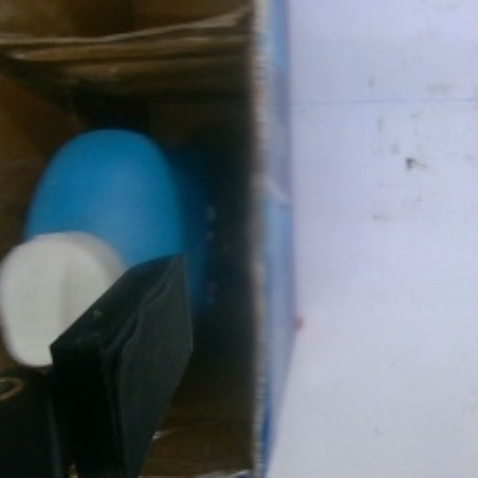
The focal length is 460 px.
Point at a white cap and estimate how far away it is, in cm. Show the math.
Position in the image: (49, 286)
Endpoints: (5, 338), (87, 235)
Span in pixels = √((87 - 5)² + (338 - 235)²) = 132 px
True span ≈ 3.2 cm
Depth = focal length · true span / span in pixels = 460 · 3.2 / 132 = 11.2 cm
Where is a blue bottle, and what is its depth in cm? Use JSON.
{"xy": [110, 193], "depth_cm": 14.6}
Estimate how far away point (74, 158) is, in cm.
15.1
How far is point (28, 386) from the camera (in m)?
0.06
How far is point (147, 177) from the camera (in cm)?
15.3
